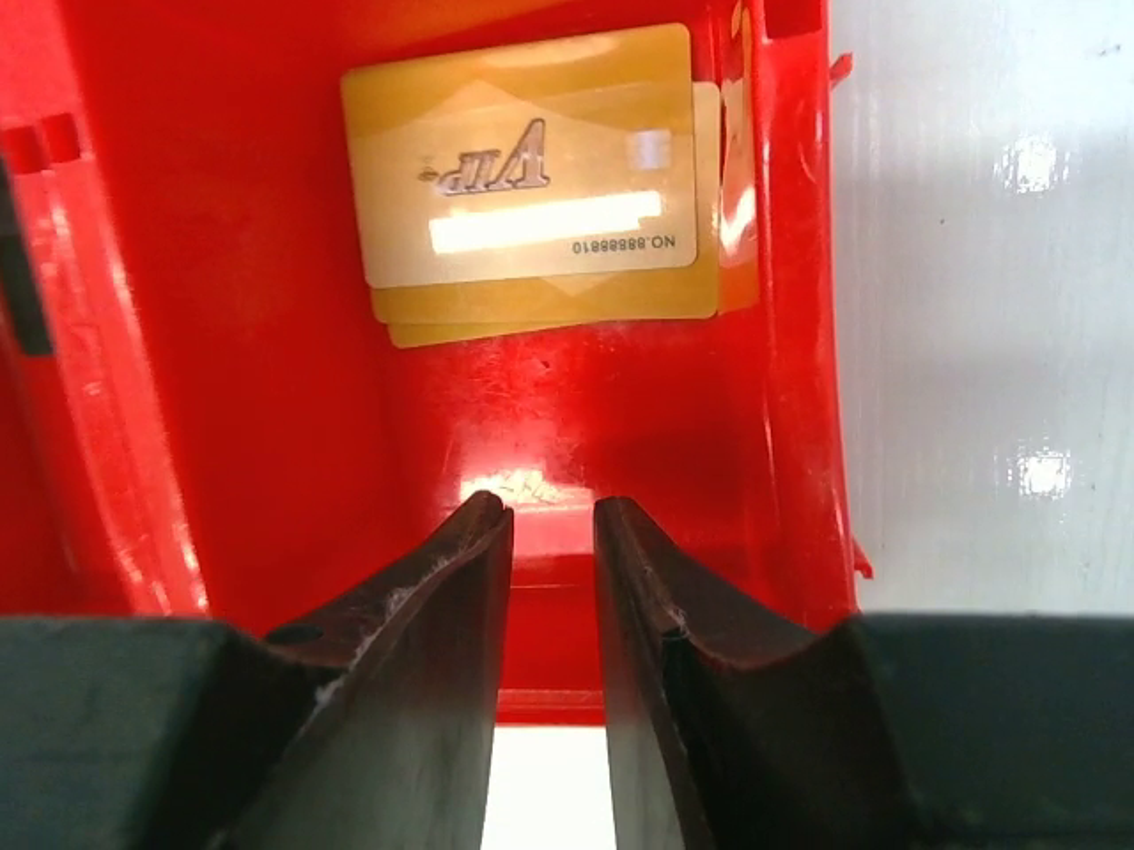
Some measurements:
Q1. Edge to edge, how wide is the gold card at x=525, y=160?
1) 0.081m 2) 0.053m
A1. 2

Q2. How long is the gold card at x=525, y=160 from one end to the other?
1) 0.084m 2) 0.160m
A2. 1

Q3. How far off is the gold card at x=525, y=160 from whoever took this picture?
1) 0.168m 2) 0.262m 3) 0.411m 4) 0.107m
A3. 1

